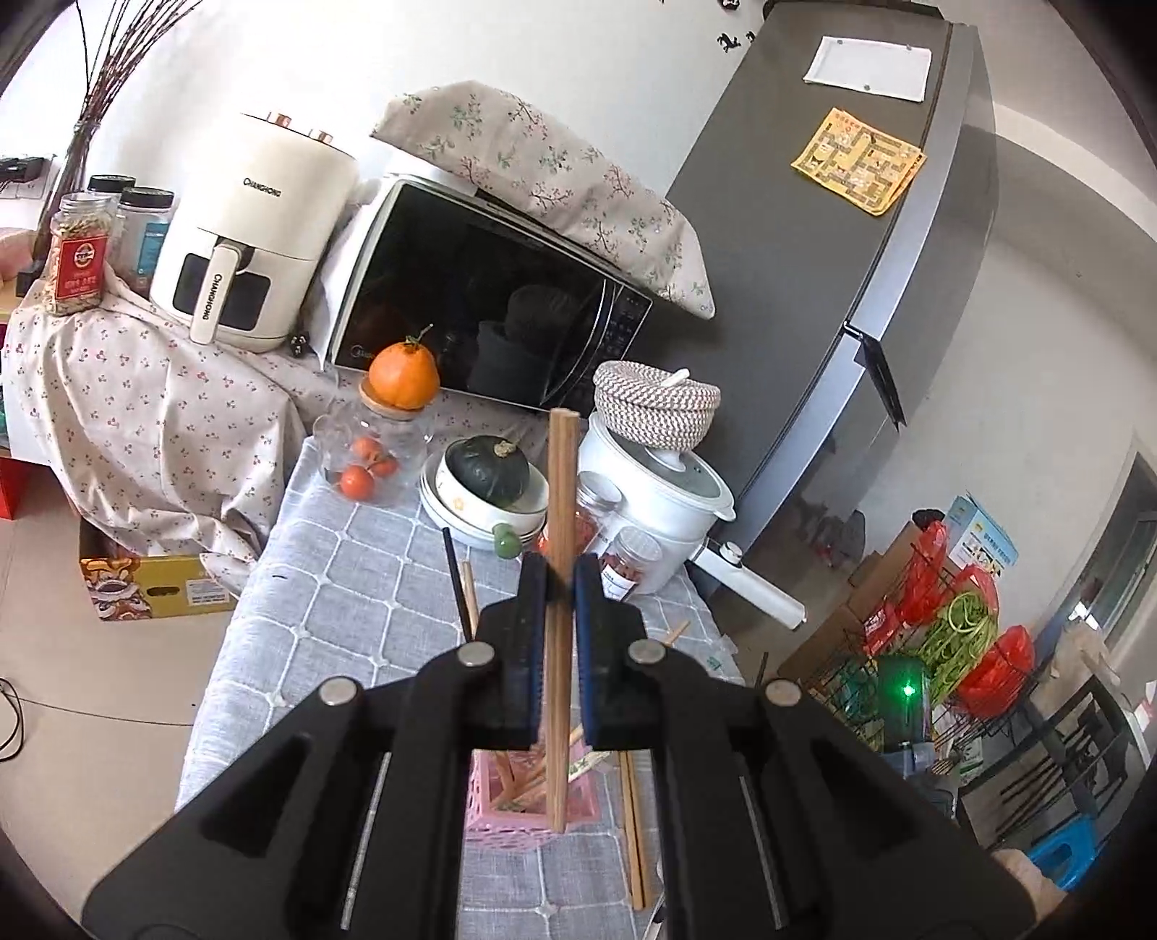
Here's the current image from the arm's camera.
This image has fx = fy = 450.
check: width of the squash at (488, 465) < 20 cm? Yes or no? Yes.
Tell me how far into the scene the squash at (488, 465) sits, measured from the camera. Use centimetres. From where the picture was taken, the squash at (488, 465) is about 52.3 cm away.
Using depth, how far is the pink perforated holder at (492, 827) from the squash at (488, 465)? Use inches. Measured point to point, the pink perforated holder at (492, 827) and the squash at (488, 465) are 15.5 in apart.
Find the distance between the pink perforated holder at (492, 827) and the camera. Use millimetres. From where the picture was taken, the pink perforated holder at (492, 827) is about 193 mm away.
